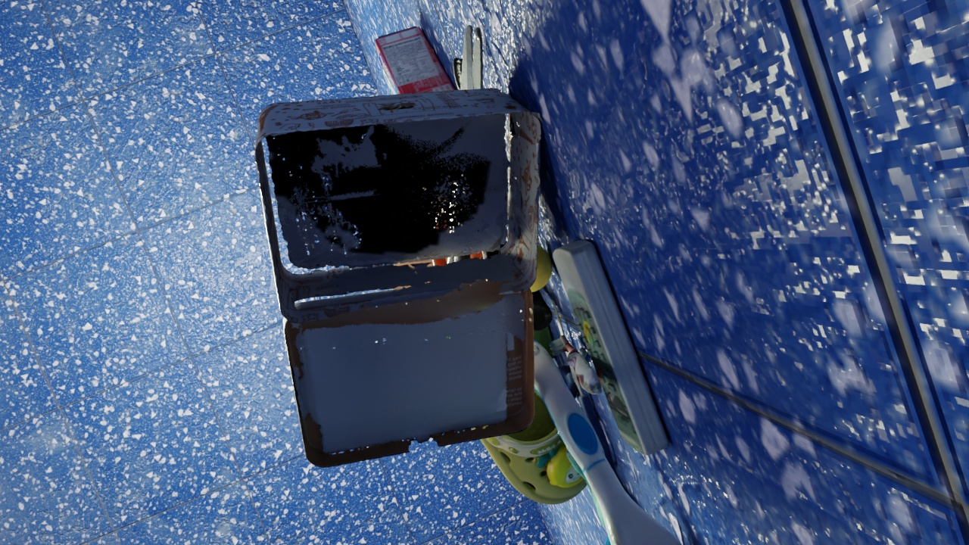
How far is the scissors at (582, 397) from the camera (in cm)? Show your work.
Edge pixels: (562, 306), (607, 458)
True size across the view: about 14.4 cm
Size in pixels = sqrt((607 - 562)^2 + (458 - 306)^2) = 159 px
Focal length: about 690 px
Depth = focal length * true size / size in pixels = 690 * 14.4 / 159 = 62.5 cm
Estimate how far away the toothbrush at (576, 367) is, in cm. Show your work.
Edge pixels: (558, 338), (599, 394)
True size across the view: about 4.9 cm
Size in pixels = sqrt((599 - 558)^2 + (394 - 338)^2) = 69 px
Depth = focal length * true size / size in pixels = 690 * 4.9 / 69 = 49.0 cm
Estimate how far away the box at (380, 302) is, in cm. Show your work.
Edge pixels: (397, 94), (397, 453)
True size across the view: about 25.3 cm
Size in pixels = 453 - 94 = 359 px
Depth = focal length * true size / size in pixels = 690 * 25.3 / 359 = 48.6 cm
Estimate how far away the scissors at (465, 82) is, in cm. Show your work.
Edge pixels: (480, 29), (455, 262)
True size across the view: about 18.9 cm
Size in pixels = sqrt((480 - 455)^2 + (262 - 29)^2) = 234 px
Depth = focal length * true size / size in pixels = 690 * 18.9 / 234 = 55.7 cm
